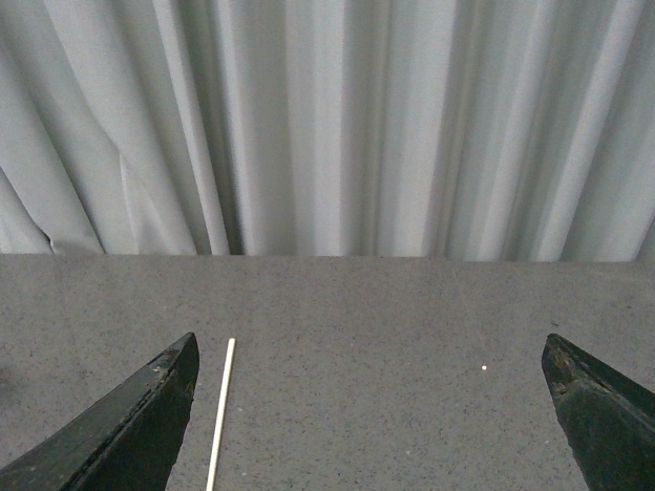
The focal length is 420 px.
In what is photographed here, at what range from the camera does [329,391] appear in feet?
1.444

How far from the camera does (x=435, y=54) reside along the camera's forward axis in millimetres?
523

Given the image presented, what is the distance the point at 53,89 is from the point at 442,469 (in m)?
0.666

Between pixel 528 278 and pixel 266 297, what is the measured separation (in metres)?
0.388

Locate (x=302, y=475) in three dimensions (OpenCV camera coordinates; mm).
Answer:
(-22, 202, 361)

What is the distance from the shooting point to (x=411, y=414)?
414 millimetres

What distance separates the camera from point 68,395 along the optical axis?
439 millimetres

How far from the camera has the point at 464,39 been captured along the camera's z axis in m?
0.539

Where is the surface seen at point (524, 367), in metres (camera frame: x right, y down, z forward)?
(0.222, 0.138, 0.467)

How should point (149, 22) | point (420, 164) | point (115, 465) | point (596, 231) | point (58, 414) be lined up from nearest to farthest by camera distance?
1. point (115, 465)
2. point (58, 414)
3. point (149, 22)
4. point (420, 164)
5. point (596, 231)

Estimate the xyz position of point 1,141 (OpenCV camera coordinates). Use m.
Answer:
(-0.424, -0.136, 0.540)

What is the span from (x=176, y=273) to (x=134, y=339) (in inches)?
5.68

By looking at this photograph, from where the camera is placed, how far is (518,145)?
1.898 feet

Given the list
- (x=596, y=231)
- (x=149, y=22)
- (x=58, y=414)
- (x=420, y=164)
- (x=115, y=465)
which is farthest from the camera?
(x=596, y=231)

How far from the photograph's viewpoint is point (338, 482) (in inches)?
14.02

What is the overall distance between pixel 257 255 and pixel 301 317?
0.593 feet

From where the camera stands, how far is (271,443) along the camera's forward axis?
0.388 meters

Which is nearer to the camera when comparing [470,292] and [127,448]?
[127,448]

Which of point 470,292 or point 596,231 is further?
point 596,231

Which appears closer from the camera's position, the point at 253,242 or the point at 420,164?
the point at 420,164

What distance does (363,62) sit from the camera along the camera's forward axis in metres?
0.558

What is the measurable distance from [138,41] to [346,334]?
1.487 feet

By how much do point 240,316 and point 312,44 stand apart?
1.208ft
